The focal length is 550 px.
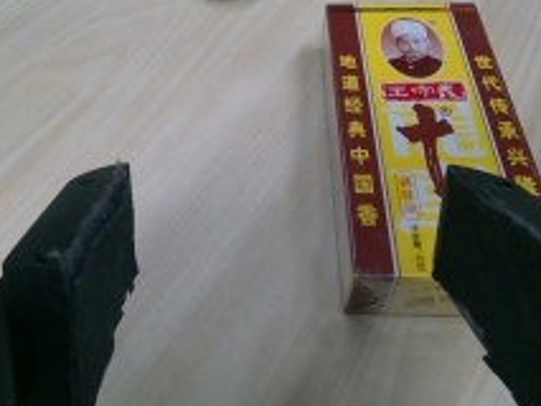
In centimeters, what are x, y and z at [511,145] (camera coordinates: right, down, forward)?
(7.4, -1.8, 17.3)

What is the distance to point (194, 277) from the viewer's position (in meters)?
0.173

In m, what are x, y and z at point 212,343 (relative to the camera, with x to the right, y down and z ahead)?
(-0.017, 0.041, 0.161)

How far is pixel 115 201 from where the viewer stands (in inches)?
3.56

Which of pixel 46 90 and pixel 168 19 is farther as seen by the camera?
pixel 168 19

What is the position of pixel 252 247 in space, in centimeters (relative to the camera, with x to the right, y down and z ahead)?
(-0.6, 1.4, 17.9)

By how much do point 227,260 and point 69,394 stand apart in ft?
0.343

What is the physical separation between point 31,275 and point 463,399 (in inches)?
4.98

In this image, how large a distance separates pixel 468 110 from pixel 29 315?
15.4cm

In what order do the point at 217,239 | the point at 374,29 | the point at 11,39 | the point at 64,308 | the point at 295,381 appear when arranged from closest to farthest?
the point at 64,308 → the point at 295,381 → the point at 217,239 → the point at 374,29 → the point at 11,39

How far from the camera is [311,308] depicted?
16.8 cm

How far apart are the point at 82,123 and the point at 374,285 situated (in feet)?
0.417

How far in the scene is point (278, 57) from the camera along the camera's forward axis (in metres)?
0.230

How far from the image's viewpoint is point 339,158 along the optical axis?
0.576 ft

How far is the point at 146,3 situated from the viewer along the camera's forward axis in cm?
25.0

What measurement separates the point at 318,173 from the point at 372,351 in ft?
0.211

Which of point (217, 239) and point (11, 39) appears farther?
point (11, 39)

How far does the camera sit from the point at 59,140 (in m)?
0.203

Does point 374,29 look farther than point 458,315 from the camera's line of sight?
Yes

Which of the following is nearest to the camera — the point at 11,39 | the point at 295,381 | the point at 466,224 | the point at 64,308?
the point at 64,308

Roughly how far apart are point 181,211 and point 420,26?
11.2 centimetres

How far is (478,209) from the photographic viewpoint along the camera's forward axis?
91mm

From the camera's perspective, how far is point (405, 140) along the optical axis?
6.84 inches
